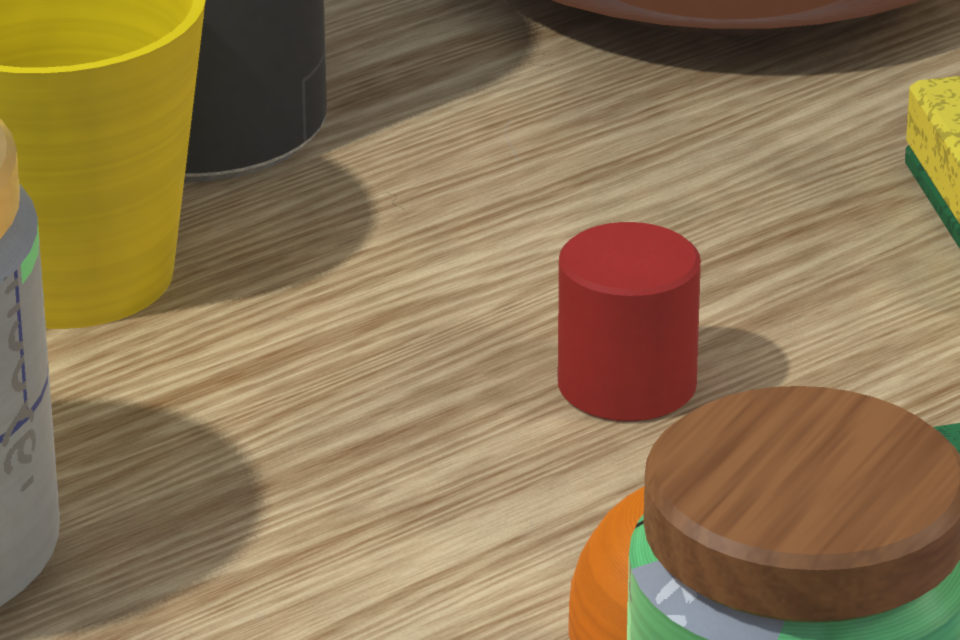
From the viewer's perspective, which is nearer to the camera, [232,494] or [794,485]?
[794,485]

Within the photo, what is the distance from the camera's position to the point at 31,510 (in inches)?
34.15

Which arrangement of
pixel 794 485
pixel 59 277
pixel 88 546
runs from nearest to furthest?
1. pixel 794 485
2. pixel 88 546
3. pixel 59 277

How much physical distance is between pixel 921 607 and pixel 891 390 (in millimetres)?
262

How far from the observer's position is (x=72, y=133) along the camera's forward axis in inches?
37.08

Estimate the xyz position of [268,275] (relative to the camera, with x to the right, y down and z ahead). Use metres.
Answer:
(-0.056, -0.012, 1.004)

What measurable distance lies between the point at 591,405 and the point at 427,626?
0.10m

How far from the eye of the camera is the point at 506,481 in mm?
921

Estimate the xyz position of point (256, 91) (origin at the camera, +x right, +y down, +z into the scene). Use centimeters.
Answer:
(-6.1, -6.2, 103.4)

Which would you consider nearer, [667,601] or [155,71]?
[667,601]

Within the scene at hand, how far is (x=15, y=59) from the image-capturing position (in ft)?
3.29

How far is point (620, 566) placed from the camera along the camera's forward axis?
80.2cm

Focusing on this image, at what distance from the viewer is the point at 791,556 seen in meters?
0.68

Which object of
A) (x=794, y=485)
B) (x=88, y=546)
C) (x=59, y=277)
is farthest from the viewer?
(x=59, y=277)

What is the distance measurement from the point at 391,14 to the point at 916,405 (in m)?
0.26

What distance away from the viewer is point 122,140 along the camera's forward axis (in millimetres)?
949

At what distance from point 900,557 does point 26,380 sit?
9.65 inches

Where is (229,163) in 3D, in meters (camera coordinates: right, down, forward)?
(-0.069, -0.043, 1.041)

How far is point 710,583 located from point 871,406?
56 mm

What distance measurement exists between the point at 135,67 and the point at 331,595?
148 mm

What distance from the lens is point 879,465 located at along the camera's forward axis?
0.71 meters

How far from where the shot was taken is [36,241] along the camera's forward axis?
2.784ft
